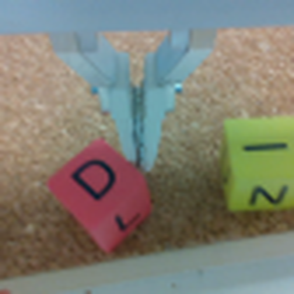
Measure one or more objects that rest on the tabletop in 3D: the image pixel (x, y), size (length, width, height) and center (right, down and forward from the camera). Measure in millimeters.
1. red letter block: [99, 187], [37, 35, 38], [-22, 26, 187] mm

